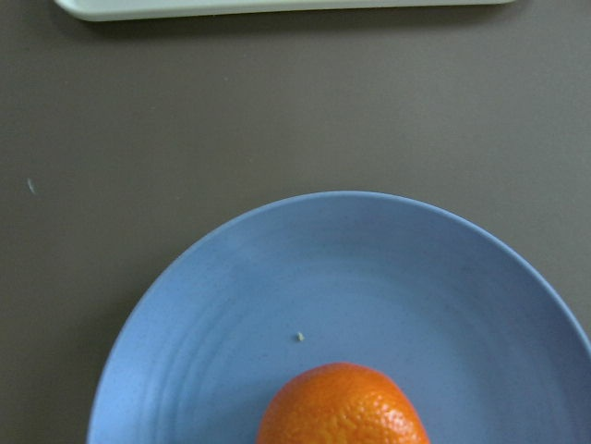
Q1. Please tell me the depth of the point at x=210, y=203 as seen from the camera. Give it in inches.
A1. Maybe 9 in.

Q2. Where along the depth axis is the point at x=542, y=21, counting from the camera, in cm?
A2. Roughly 26 cm from the viewpoint.

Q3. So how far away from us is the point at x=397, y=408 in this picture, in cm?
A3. It's about 17 cm away.

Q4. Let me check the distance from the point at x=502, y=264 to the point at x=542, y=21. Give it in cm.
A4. Looks like 16 cm.

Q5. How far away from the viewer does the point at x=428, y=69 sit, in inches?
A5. 10 in.

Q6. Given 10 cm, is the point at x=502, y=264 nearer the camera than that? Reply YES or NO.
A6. NO

